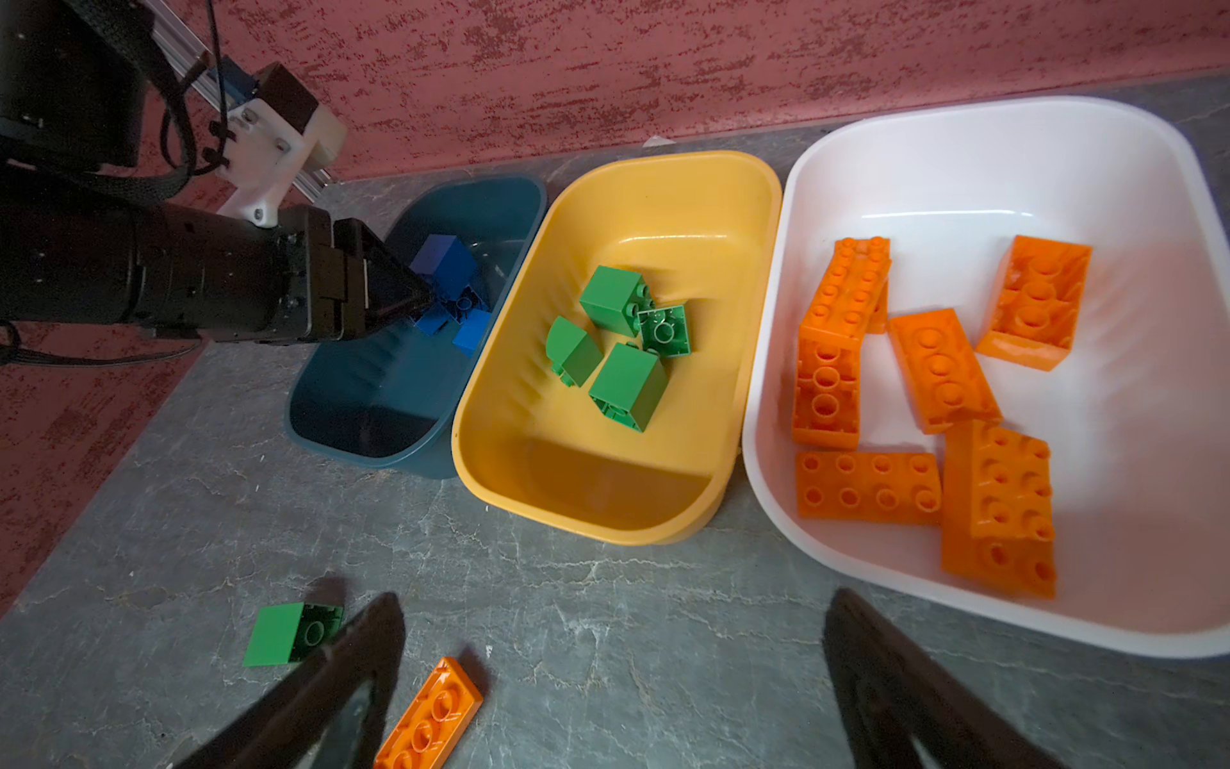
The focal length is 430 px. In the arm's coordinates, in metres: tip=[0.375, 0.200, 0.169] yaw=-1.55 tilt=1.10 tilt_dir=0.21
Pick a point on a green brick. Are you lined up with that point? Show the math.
Green brick: at (630, 386)
Spot straight below the gripper: (713, 654)
Offset right in the image ≈ -0.025 m
Offset up in the image ≈ 0.131 m
Image right, in the arm's axes = (cos(yaw), sin(yaw)) = (cos(-1.55), sin(-1.55)) = (0.021, -1.000)
Image up, in the arm's axes = (-sin(yaw), cos(yaw)) = (1.000, 0.021)
Move = offset right * image right + offset up * image up = -0.025 * (0.021, -1.000) + 0.131 * (1.000, 0.021) = (0.130, 0.028) m
Target = tip + move = (0.375, 0.200) + (0.130, 0.028) = (0.505, 0.228) m
Distance to move = sqrt(0.130^2 + 0.028^2) = 0.133 m
Lined up (within 0.02 m)? 0.133 >= 0.02, so no
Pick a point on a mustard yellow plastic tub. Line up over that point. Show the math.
Mustard yellow plastic tub: at (676, 217)
Spot straight below the gripper: (713, 654)
Offset right in the image ≈ 0.017 m (measured in the arm's xy plane; from this camera angle, the point appears left of the landing spot)
Offset up in the image ≈ 0.271 m
Image right, in the arm's axes = (cos(yaw), sin(yaw)) = (cos(-1.55), sin(-1.55)) = (0.021, -1.000)
Image up, in the arm's axes = (-sin(yaw), cos(yaw)) = (1.000, 0.021)
Move = offset right * image right + offset up * image up = 0.017 * (0.021, -1.000) + 0.271 * (1.000, 0.021) = (0.271, -0.011) m
Target = tip + move = (0.375, 0.200) + (0.271, -0.011) = (0.646, 0.189) m
Distance to move = sqrt(0.271^2 + (-0.011)^2) = 0.271 m
Lined up to begin with (within 0.02 m)? 0.271 >= 0.02, so no
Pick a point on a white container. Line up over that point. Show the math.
White container: at (950, 180)
Spot straight below the gripper: (713, 654)
Offset right in the image ≈ 0.182 m
Offset up in the image ≈ 0.225 m
Image right, in the arm's axes = (cos(yaw), sin(yaw)) = (cos(-1.55), sin(-1.55)) = (0.021, -1.000)
Image up, in the arm's axes = (-sin(yaw), cos(yaw)) = (1.000, 0.021)
Move = offset right * image right + offset up * image up = 0.182 * (0.021, -1.000) + 0.225 * (1.000, 0.021) = (0.229, -0.177) m
Target = tip + move = (0.375, 0.200) + (0.229, -0.177) = (0.604, 0.023) m
Distance to move = sqrt(0.229^2 + (-0.177)^2) = 0.289 m
Lined up to begin with (within 0.02 m)? 0.289 >= 0.02, so no
